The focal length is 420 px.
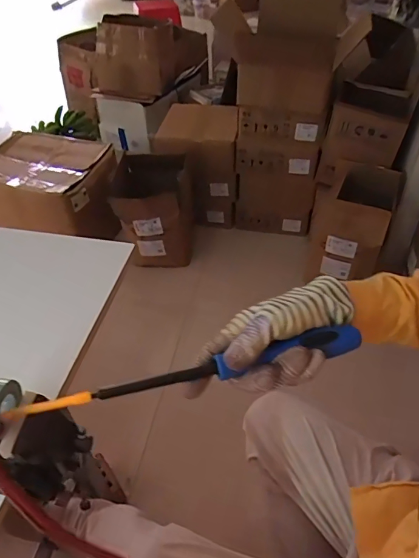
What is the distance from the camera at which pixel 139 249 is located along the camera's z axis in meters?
1.580

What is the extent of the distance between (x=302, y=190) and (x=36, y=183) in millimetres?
1017

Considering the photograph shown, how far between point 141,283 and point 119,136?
2.671 feet

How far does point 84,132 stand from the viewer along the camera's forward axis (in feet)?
6.898

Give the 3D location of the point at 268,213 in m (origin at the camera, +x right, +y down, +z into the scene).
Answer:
(0.256, -0.286, 1.807)

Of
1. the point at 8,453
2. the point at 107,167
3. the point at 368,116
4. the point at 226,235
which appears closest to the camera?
the point at 8,453

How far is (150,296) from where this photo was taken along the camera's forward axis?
1.653m

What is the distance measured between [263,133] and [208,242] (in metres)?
0.547

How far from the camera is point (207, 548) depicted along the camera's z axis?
0.524 meters

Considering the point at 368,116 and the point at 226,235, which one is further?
the point at 226,235

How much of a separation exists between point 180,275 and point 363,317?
4.295 ft

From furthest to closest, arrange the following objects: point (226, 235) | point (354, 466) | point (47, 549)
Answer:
1. point (226, 235)
2. point (47, 549)
3. point (354, 466)

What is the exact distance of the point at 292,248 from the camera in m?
1.891

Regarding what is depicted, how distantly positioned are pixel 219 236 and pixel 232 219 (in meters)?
0.106

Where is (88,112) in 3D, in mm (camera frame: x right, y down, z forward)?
(-653, -906, 2293)

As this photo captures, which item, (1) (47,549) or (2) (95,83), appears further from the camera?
(2) (95,83)

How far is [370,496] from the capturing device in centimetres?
55.4

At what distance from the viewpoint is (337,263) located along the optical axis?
1491mm

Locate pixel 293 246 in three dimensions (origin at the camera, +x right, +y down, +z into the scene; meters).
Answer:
(0.384, -0.150, 1.888)

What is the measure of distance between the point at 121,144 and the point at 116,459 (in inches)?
58.63

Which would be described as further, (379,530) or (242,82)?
(242,82)

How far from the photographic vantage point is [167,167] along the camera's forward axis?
1.573m

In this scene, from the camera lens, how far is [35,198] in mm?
1452
